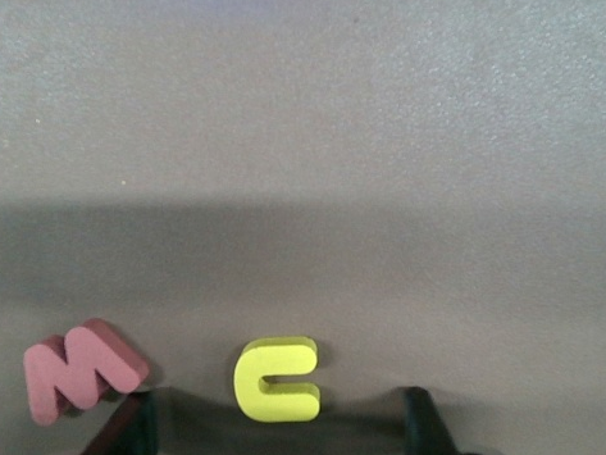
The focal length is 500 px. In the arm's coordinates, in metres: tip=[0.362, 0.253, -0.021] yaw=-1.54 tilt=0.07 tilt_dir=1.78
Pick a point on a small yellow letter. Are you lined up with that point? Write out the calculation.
Small yellow letter: pixel (265, 401)
Going straight down, the gripper lands at: (279, 404)
Error right in the picture ~ -0.002 m
Error up in the picture ~ 0.012 m
Picture right, in the arm's axes = (cos(yaw), sin(yaw)) = (cos(-1.54), sin(-1.54)) = (0.031, -1.000)
Picture up, in the arm's axes = (-sin(yaw), cos(yaw)) = (1.000, 0.031)
Move = error right * picture right + error up * picture up = -0.002 * (0.031, -1.000) + 0.012 * (1.000, 0.031) = (0.012, 0.002) m
Target = tip + move = (0.362, 0.253) + (0.012, 0.002) = (0.374, 0.255) m
Length of the move = sqrt(0.012**2 + 0.002**2) = 0.012 m
Lined up (within 0.02 m)? 0.012 < 0.02, so yes
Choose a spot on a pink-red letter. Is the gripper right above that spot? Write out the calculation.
Pink-red letter: pixel (69, 369)
Going straight down, the gripper lands at: (279, 404)
Error right in the picture ~ -0.060 m
Error up in the picture ~ 0.019 m
Picture right, in the arm's axes = (cos(yaw), sin(yaw)) = (cos(-1.54), sin(-1.54)) = (0.031, -1.000)
Picture up, in the arm's axes = (-sin(yaw), cos(yaw)) = (1.000, 0.031)
Move = error right * picture right + error up * picture up = -0.060 * (0.031, -1.000) + 0.019 * (1.000, 0.031) = (0.017, 0.061) m
Target = tip + move = (0.362, 0.253) + (0.017, 0.061) = (0.379, 0.314) m
Length of the move = sqrt(0.017**2 + 0.061**2) = 0.063 m
Lined up (within 0.02 m)? 0.063 >= 0.02, so no
